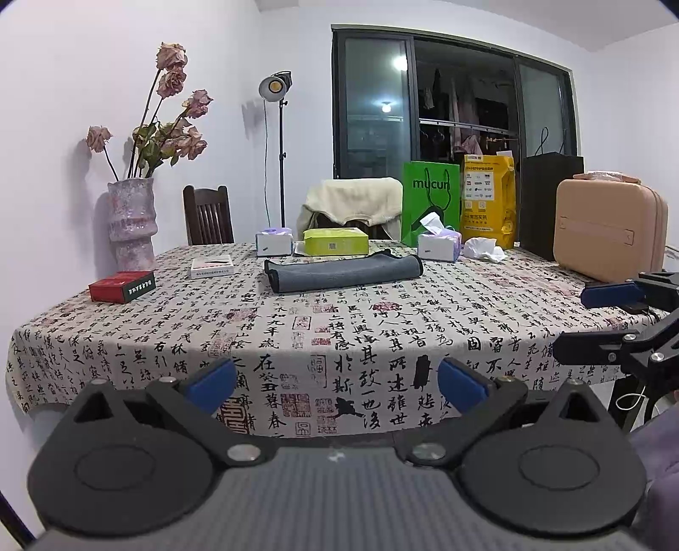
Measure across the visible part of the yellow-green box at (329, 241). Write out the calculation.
Real size ≈ 17.5 cm
Edges: (304, 242), (368, 241)
Size in pixels = √((368 − 304)² + (242 − 241)²) = 64 px
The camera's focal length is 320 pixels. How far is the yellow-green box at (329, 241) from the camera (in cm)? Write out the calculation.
Distance = focal length × real size ÷ size in pixels = 320 × 17.5 ÷ 64 = 87.5 cm
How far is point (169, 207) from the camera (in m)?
1.038
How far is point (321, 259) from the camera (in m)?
0.829
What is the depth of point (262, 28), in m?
1.911
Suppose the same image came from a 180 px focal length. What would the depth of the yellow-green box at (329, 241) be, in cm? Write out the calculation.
Distance = focal length × real size ÷ size in pixels = 180 × 17.5 ÷ 64 = 49.2 cm
